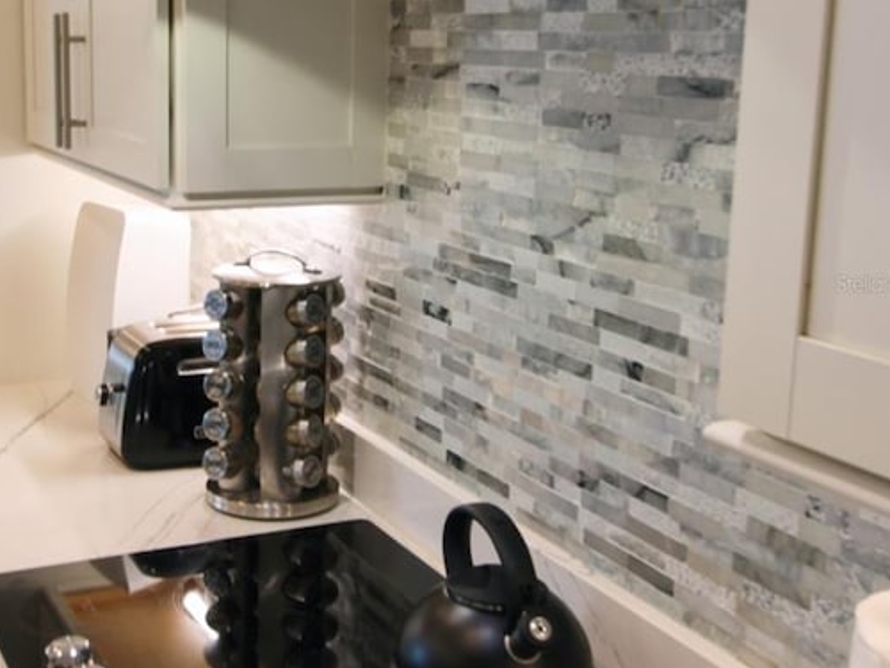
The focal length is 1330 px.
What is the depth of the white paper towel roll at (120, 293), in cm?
234.8
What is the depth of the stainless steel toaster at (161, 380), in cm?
206.2
